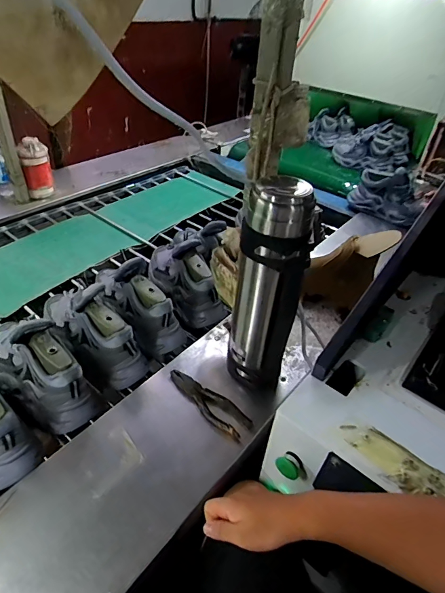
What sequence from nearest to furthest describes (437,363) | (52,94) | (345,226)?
(52,94) < (437,363) < (345,226)

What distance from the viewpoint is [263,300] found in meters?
0.653

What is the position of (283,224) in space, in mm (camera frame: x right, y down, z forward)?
(89, -105, 556)

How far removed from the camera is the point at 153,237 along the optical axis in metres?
1.341

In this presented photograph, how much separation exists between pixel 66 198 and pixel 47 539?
121.0cm

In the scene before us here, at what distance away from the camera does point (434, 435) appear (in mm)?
573

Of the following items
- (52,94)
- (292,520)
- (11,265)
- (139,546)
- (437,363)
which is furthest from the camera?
(11,265)

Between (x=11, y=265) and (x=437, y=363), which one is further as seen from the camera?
(x=11, y=265)

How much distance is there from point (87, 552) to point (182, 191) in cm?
139.6

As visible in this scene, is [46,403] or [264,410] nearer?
[46,403]

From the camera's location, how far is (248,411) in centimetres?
79.3

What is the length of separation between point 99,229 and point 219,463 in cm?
92.0

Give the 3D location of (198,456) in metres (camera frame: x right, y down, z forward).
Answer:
(-0.042, 0.282, 0.672)

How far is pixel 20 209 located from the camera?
4.387ft

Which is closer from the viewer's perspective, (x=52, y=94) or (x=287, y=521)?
(x=52, y=94)

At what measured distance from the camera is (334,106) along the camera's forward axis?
2467 mm

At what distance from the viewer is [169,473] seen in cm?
64.2

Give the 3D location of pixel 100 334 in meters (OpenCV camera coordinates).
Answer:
(-0.241, 0.076, 0.754)

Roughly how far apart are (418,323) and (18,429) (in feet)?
2.528

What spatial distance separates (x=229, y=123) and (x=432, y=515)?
2.492 meters

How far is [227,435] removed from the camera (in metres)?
0.694

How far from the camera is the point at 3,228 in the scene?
126.0 centimetres

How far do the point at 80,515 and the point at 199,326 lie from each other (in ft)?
1.606
